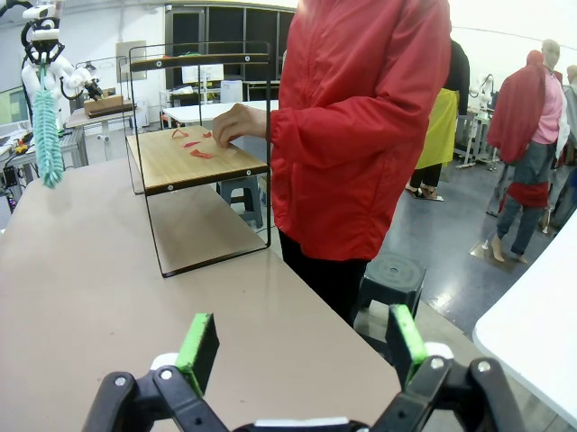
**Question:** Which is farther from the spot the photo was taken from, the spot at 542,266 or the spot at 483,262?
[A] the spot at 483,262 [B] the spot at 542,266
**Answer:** A

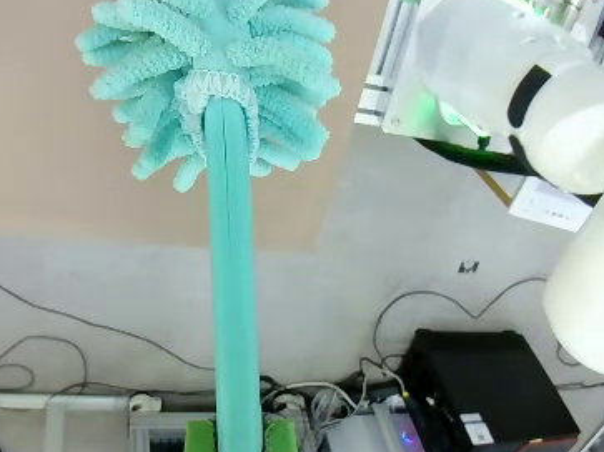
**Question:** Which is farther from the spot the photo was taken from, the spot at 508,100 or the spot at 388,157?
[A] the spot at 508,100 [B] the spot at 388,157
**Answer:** B

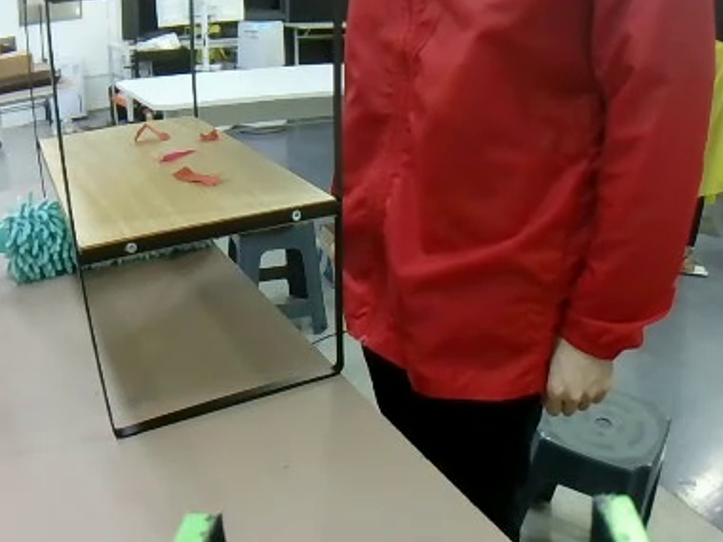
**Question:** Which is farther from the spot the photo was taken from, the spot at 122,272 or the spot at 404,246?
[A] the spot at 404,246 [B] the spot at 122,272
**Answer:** B

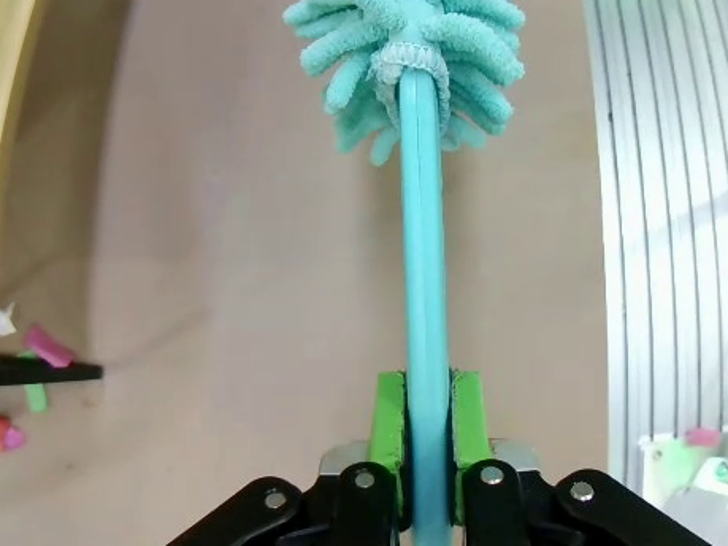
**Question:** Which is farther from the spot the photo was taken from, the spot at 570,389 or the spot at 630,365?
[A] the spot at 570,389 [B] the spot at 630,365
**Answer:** B

